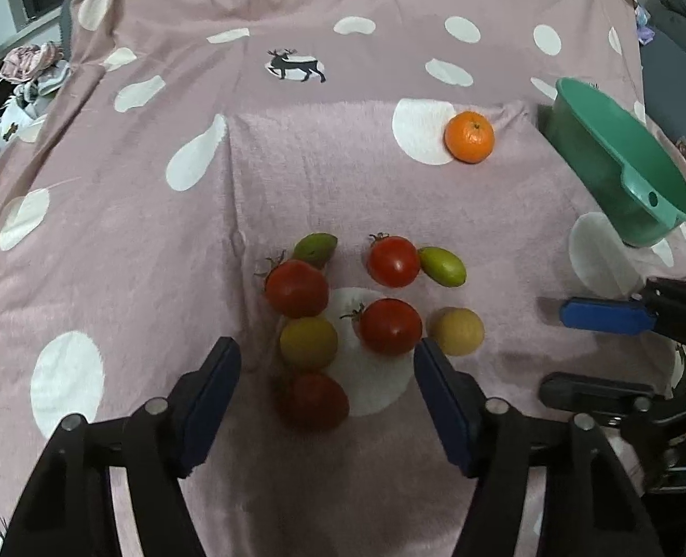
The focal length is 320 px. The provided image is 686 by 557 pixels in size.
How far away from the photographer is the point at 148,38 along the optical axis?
1.056ft

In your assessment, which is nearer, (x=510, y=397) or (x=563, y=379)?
(x=563, y=379)

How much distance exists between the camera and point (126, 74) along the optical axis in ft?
0.935

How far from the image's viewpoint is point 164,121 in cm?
23.8

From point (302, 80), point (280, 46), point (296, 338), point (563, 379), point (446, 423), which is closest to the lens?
point (446, 423)

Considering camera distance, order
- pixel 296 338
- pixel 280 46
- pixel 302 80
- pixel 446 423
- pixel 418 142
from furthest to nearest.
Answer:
1. pixel 280 46
2. pixel 302 80
3. pixel 418 142
4. pixel 296 338
5. pixel 446 423

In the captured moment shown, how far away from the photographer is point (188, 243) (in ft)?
0.548

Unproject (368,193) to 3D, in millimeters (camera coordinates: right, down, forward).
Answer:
(18, -60, 217)

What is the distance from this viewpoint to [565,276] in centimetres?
18.7

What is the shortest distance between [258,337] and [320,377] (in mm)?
35

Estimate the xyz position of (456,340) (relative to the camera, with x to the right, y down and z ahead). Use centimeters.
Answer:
(5.7, 3.2, 15.1)

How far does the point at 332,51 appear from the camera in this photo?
337 mm

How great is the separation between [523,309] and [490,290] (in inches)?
1.05

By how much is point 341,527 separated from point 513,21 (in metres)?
0.754

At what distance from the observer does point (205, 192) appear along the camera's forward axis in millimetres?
176

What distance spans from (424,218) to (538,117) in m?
0.203

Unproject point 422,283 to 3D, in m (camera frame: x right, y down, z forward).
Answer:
(0.047, 0.003, 0.186)

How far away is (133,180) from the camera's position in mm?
204

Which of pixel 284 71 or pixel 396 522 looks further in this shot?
pixel 284 71

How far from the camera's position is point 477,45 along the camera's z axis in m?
0.402

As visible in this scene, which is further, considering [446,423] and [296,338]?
[296,338]

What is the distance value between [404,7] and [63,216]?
1.903ft
